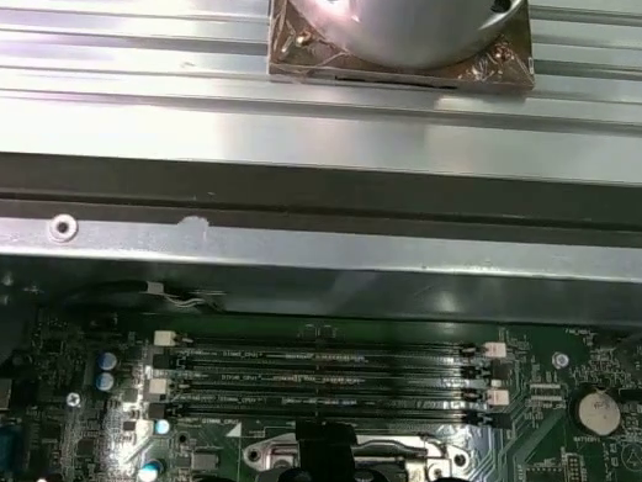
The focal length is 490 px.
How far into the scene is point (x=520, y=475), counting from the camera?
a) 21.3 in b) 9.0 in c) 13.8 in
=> b
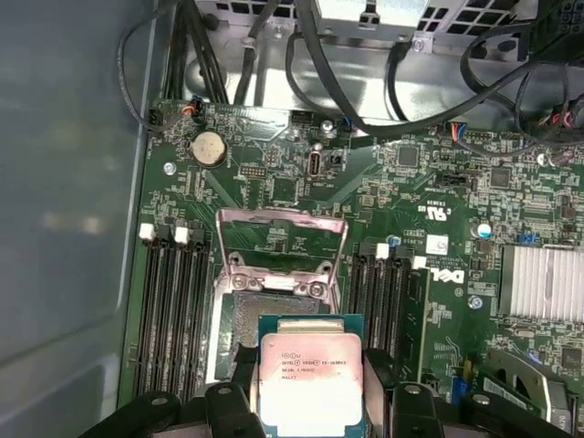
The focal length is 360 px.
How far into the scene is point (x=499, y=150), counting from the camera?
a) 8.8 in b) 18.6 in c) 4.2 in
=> a
